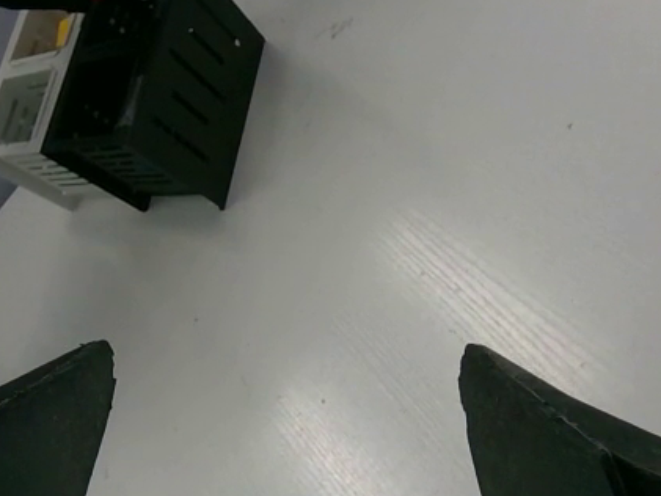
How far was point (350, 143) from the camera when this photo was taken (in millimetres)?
536

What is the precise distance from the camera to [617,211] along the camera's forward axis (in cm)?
41.6

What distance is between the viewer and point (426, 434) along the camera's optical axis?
0.42m

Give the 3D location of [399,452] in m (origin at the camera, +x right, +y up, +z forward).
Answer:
(0.048, -0.142, 0.423)

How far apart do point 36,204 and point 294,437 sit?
1.488ft

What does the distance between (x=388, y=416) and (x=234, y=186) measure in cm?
26.5

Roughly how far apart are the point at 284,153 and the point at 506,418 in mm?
474

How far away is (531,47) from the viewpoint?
489 mm

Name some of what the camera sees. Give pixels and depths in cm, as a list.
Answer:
- containers [192,80]: 53.3 cm

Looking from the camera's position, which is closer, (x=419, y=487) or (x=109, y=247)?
(x=419, y=487)

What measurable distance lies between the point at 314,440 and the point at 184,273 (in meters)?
0.21

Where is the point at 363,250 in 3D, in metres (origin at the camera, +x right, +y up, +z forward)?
(0.026, -0.002, 0.494)

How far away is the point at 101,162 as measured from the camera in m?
0.54

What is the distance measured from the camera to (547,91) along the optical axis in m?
0.47

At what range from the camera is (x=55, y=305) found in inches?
25.16

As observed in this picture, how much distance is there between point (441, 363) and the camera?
1.417ft

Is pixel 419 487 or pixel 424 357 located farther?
pixel 424 357

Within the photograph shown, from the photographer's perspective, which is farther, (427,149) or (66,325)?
(66,325)
